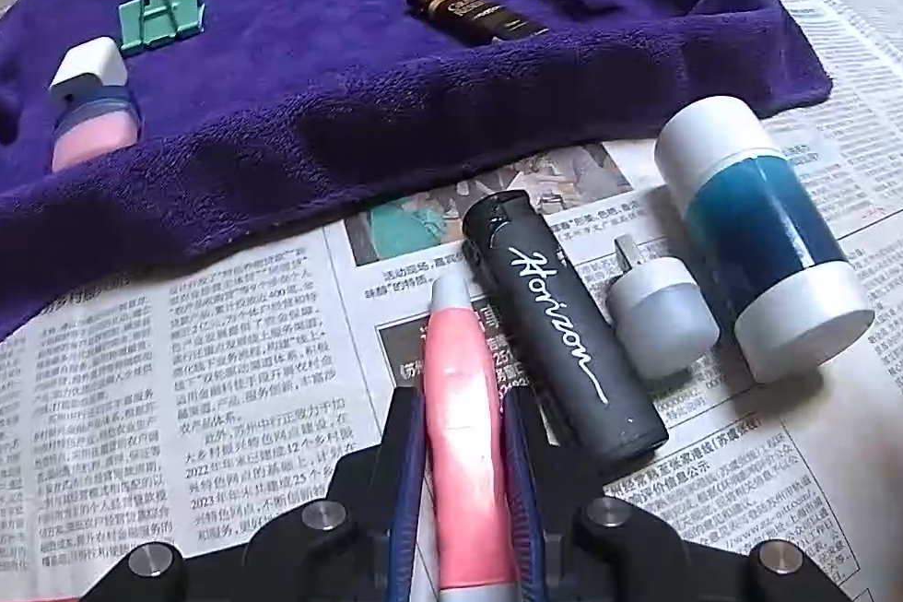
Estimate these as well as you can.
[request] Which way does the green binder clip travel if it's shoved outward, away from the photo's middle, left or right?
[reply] left
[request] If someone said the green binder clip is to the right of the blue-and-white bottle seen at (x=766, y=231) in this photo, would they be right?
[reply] no
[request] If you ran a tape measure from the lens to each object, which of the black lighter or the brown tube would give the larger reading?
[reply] the brown tube
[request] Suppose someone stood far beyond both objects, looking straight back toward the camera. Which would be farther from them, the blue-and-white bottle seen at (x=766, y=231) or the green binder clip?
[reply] the blue-and-white bottle
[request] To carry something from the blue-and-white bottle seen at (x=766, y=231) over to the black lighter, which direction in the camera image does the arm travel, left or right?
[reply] left
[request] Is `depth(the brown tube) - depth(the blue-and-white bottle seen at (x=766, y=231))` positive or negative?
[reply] positive
